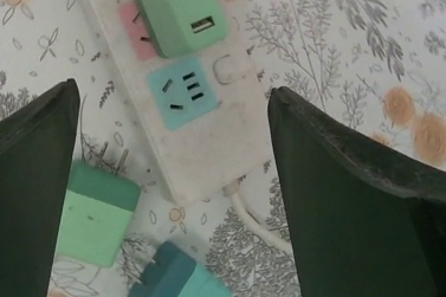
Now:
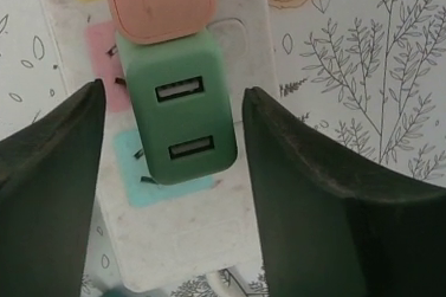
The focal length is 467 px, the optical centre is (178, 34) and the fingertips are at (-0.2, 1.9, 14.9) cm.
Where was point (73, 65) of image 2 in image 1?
[114, 32]
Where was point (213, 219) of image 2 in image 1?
[224, 133]
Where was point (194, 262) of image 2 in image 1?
[221, 170]
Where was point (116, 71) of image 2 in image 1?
[140, 32]
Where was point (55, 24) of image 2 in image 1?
[99, 6]
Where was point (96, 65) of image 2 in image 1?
[127, 29]
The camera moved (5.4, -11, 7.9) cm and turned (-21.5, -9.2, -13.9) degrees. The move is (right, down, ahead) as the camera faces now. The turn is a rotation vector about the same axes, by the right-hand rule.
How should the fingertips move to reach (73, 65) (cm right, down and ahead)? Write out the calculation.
Match in image 1: (114, 32)
Lens distortion: small
Corrected for the turn = (114, 32) rotated by (21.5, 9.2, 13.9) degrees = (212, -158)
Disparity in y = -158 − 65 = -223 px
Pixels from centre = -158 − 34 = -192 px
Depth = (focal length × move down − pixels from centre × move ahead) ÷ disparity = (467 × (-11) − (-192) × 7.9) ÷ (-223) = (-5137 − (-1516.8)) ÷ (-223) = -3620.2 ÷ (-223) = 16.2 cm
Right of the camera = (x − centre x) × depth ÷ focal length = (73 − 178) × 16.2 ÷ 467 = -3.6 cm
Down from the camera = (y − centre y) × depth ÷ focal length = (65 − 34) × 16.2 ÷ 467 = 1.1 cm
From the fingertips = (right, down, depth) − fingertips = (-3.6, 1.1, 16.2) − (-0.2, 1.9, 14.9) = (-3.4, -0.8, 1.3) cm
Would closing now pinch that exact spot? maybe
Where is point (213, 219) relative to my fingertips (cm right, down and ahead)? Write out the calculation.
Match in image 1: (224, 133)
Lens distortion: small
Corrected for the turn = (224, 133) rotated by (21.5, 9.2, 13.9) degrees = (296, -25)
Disparity in y = -25 − 219 = -244 px
Pixels from centre = -25 − 34 = -59 px
Depth = (focal length × move down − pixels from centre × move ahead) ÷ disparity = (467 × (-11) − (-59) × 7.9) ÷ (-244) = (-5137 − (-466.1)) ÷ (-244) = -4670.9 ÷ (-244) = 19.1 cm
Right of the camera = (x − centre x) × depth ÷ focal length = (213 − 178) × 19.1 ÷ 467 = 1.4 cm
Down from the camera = (y − centre y) × depth ÷ focal length = (219 − 34) × 19.1 ÷ 467 = 7.6 cm
From the fingertips = (right, down, depth) − fingertips = (1.4, 7.6, 19.1) − (-0.2, 1.9, 14.9) = (1.6, 5.7, 4.2) cm
Would closing now pinch that exact spot? no
